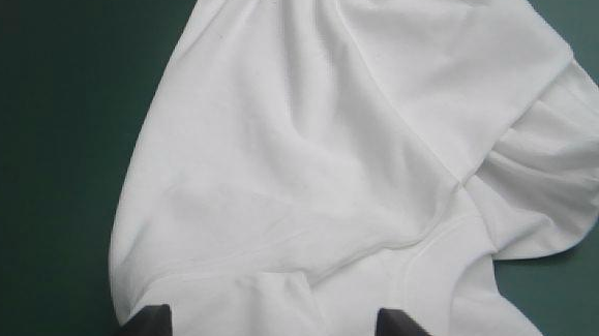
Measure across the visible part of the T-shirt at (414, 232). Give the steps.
Actual span ≈ 23.6 cm
Edges: (113, 232), (587, 232)
Span in the image = 587 − 113 = 474 px
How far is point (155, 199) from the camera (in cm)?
27.7
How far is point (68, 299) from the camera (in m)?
0.254
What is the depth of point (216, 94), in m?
0.334
